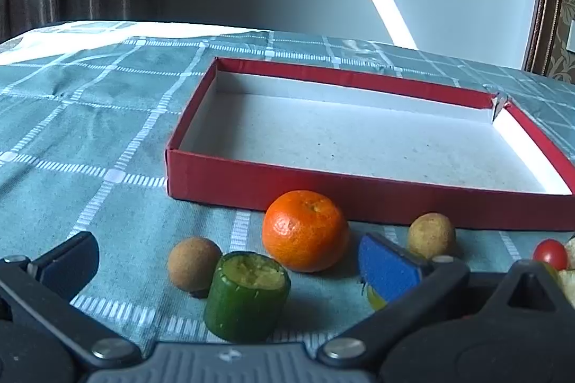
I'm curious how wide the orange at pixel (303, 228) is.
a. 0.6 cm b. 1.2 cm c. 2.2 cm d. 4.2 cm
d
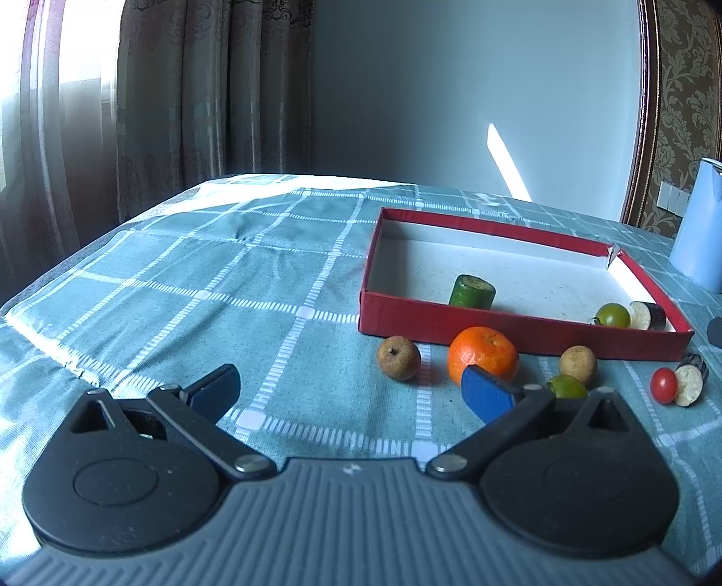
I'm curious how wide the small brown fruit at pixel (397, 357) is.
2.5 cm
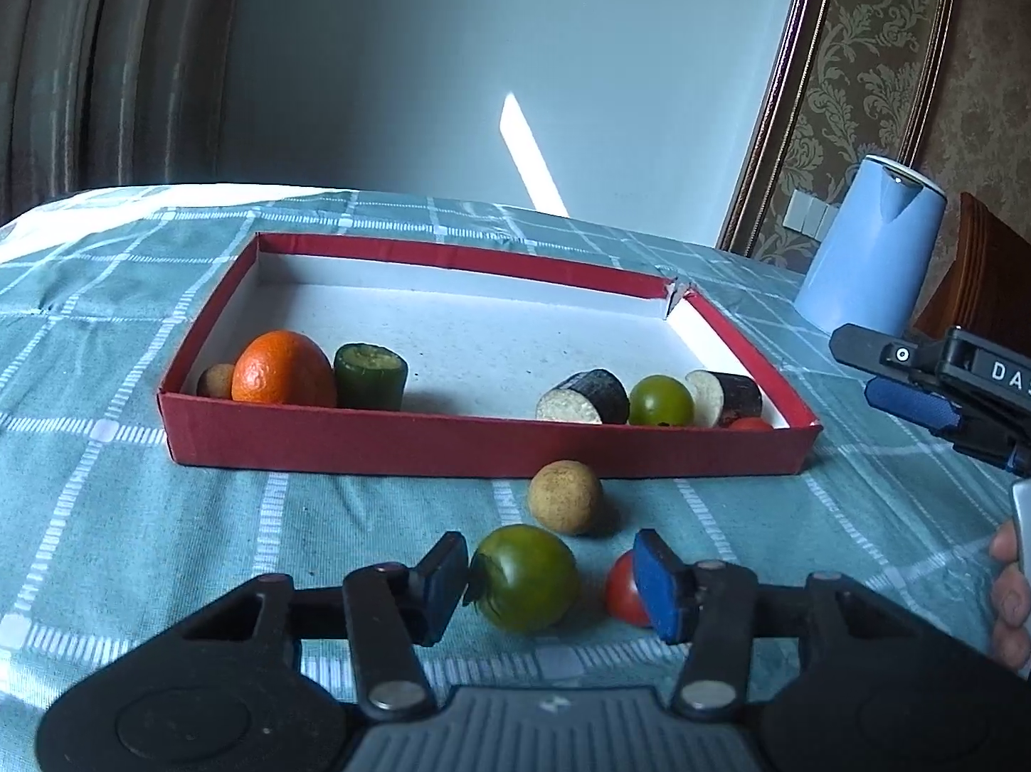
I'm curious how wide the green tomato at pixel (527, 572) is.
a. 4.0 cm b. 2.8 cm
b
